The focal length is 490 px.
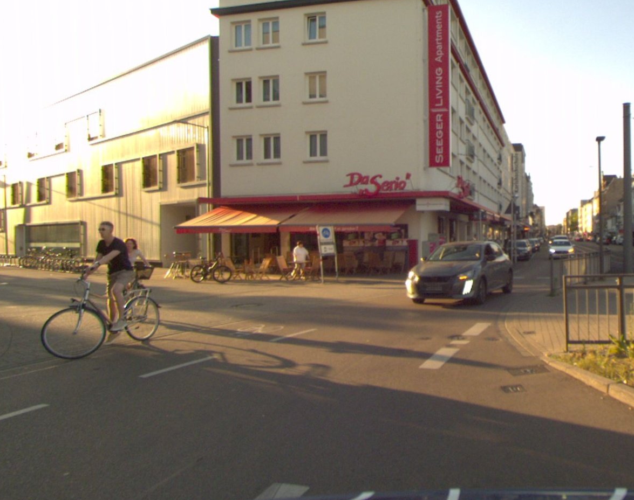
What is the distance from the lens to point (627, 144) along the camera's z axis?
15705mm

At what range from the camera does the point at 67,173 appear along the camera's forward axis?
41.2 meters

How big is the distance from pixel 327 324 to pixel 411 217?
13238 millimetres

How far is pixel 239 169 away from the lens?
26112 millimetres

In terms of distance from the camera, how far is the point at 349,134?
23.4 metres

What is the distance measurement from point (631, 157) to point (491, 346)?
13305 millimetres

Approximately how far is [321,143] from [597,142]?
45.0 ft

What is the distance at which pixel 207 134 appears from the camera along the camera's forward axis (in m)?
26.7

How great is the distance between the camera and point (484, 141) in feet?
133

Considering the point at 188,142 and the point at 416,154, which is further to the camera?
the point at 188,142

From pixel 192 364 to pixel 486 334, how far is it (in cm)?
443

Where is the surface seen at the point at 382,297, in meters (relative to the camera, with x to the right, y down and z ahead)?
(1.97, 1.35, 14.00)

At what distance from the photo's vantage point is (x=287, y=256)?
2507 centimetres

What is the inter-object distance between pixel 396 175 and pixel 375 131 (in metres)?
2.29

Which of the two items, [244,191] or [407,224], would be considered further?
[244,191]

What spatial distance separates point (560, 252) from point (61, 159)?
36.8 metres

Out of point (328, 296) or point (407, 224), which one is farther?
point (407, 224)

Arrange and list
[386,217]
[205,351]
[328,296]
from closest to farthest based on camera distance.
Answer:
[205,351], [328,296], [386,217]

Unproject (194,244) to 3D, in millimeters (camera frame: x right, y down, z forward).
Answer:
(-6827, -352, 33289)

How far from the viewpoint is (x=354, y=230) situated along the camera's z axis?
19747 millimetres

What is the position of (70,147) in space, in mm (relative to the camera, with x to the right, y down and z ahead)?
(-16267, -7278, 40813)

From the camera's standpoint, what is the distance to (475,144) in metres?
37.5

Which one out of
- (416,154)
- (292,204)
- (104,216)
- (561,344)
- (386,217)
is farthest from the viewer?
(104,216)
